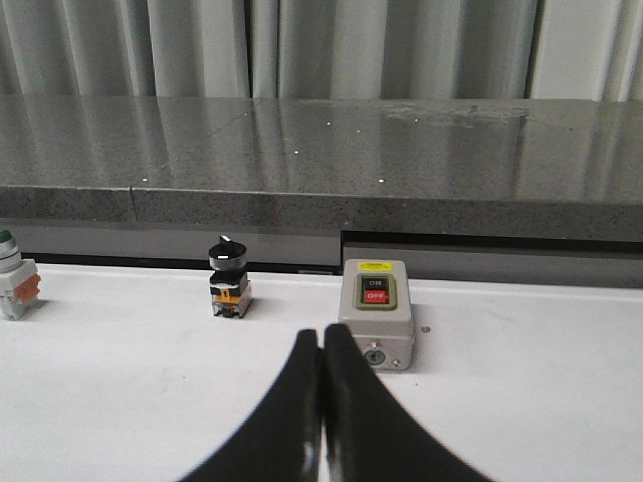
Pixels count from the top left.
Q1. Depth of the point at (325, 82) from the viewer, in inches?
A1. Approximately 43.7 inches

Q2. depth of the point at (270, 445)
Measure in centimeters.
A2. Approximately 6.8 centimeters

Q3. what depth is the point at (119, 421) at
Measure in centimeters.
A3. Approximately 35.4 centimeters

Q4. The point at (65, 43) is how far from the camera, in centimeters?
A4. Approximately 113.8 centimeters

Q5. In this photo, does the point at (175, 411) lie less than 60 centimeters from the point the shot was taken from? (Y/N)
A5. Y

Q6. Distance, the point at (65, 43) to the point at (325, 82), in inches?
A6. Approximately 23.6 inches

